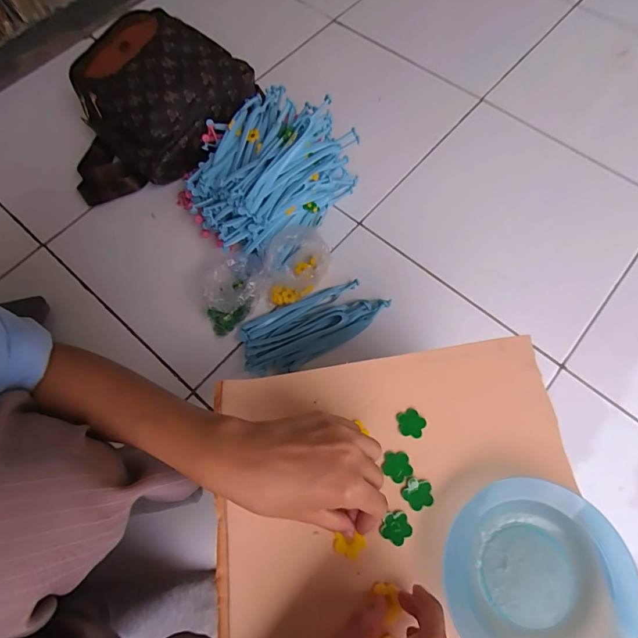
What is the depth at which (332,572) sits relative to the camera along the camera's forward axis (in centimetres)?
29.1

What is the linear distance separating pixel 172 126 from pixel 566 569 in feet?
2.374

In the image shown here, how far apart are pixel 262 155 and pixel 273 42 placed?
647 mm

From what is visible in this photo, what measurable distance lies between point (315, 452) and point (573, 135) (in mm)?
1431

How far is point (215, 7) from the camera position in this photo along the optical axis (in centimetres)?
95.4

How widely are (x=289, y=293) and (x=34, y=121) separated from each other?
642mm

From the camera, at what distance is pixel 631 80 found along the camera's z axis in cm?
108.5

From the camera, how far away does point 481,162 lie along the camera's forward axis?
733 mm

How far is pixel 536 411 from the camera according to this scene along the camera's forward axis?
32.7cm

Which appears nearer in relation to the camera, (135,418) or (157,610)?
(135,418)

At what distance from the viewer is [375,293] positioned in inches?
25.93

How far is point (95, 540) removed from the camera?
21.9cm

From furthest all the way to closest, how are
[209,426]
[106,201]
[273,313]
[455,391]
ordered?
[106,201], [273,313], [455,391], [209,426]

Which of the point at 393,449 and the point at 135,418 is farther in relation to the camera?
the point at 393,449

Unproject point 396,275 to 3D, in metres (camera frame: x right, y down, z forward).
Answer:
(0.131, -0.074, 0.661)

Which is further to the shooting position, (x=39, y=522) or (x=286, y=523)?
(x=286, y=523)

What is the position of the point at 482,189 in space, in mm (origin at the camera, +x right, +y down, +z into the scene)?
(298, -235, 716)

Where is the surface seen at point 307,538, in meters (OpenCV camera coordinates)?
(-0.009, 0.170, 0.299)

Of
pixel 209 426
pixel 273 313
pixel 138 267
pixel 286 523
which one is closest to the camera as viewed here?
pixel 209 426

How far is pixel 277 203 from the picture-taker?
594 millimetres

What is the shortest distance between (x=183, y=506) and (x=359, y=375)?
1.137 ft

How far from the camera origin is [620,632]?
262mm

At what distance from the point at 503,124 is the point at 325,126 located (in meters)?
0.383
